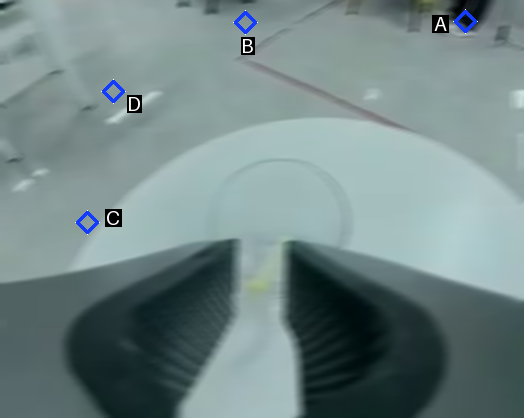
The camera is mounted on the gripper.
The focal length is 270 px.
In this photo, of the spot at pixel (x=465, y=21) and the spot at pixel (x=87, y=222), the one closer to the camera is the spot at pixel (x=87, y=222).
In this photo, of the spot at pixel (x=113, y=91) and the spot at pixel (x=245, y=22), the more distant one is the spot at pixel (x=245, y=22).
